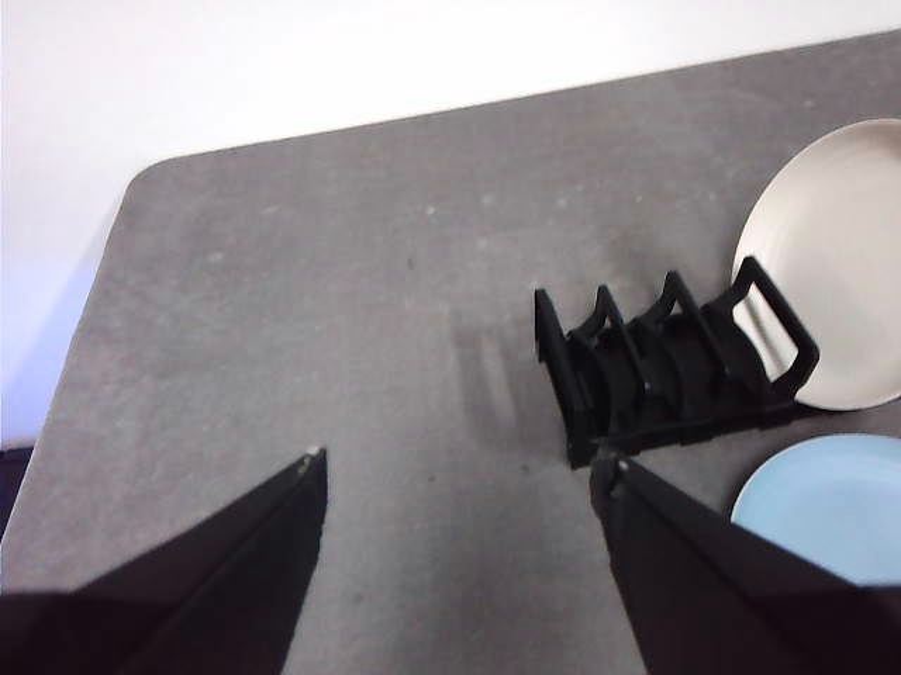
the rack seen at (662, 366) left-right offset from the jaws: 16.2cm right
gripper approach distance the rack seen at (662, 366): 35.9cm
